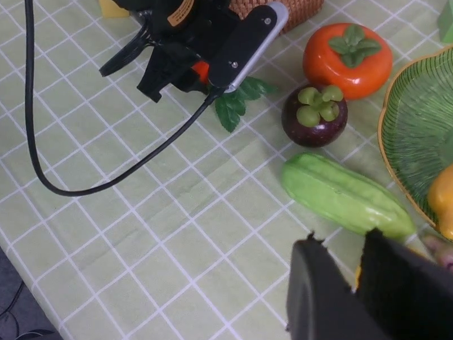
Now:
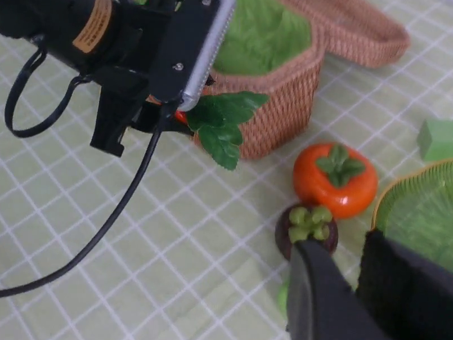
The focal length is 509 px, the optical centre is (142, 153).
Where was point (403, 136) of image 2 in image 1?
[422, 18]
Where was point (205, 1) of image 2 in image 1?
moved
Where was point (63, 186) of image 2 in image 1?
[62, 70]
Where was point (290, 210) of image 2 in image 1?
[299, 91]
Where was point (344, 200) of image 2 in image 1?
[356, 80]
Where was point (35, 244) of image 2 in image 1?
[36, 126]
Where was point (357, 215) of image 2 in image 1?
[368, 97]
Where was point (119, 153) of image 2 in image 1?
moved
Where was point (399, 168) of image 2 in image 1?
[415, 50]
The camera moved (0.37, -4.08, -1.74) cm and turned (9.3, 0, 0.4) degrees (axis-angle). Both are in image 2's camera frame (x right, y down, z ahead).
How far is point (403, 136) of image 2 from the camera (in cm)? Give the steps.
Match in image 1: (422, 18)
Lens distortion: small
With the camera's turn undone = (422, 18) rotated by (-9.3, 0, -0.4) degrees = (413, 102)
Shift in y = 102 - 136 = -34 px
Pixels from centre = 102 - 153 = -51 px
Depth = (focal length × move down - pixels from centre × move ahead) / shift = (509 × (-4.08) - (-51) × (-1.74)) / (-34) = (-2076.72 - 88.74) / (-34) = -2165.46 / (-34) = 63.7 cm
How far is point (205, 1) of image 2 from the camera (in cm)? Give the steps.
Match in image 1: it moved, so can't triangulate
Estimated depth ≈ 33.4 cm
